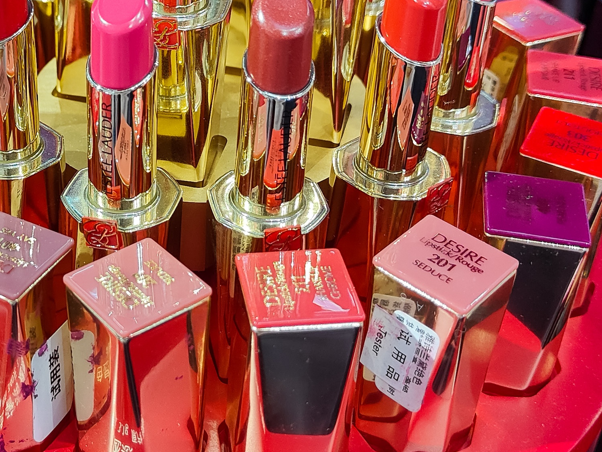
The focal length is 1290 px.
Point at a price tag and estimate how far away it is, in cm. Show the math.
Pixel: (50, 385)
Edge pixels: (41, 441), (60, 326)
Size in pixels = sqrt((60 - 41)^2 + (441 - 326)^2) = 117 px
Real size ≈ 2.2 cm
Depth = focal length * real size / size in pixels = 1290 * 2.2 / 117 = 24.3 cm
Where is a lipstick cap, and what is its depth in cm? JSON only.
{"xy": [139, 367], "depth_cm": 21.9}
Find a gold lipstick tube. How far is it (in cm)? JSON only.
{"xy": [185, 25], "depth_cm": 25.5}
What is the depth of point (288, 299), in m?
0.220
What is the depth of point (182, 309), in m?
0.217
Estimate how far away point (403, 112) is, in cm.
24.0
